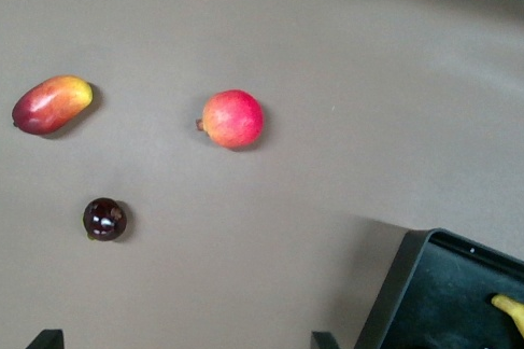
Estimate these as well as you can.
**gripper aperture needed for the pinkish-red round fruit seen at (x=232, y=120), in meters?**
That'd be about 0.078 m.

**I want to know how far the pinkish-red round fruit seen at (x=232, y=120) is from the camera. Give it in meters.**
That's 0.518 m.

